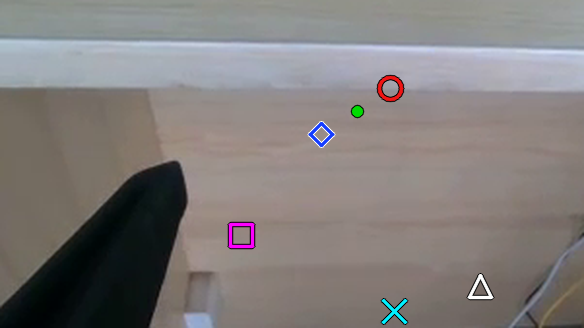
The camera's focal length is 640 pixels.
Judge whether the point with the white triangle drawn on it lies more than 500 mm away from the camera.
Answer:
Yes.
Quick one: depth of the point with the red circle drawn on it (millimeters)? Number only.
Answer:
231
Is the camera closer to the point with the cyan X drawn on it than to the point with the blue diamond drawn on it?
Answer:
No.
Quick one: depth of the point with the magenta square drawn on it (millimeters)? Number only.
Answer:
958
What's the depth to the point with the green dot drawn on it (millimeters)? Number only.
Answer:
804
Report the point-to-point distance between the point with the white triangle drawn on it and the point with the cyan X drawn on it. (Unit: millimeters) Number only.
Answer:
159
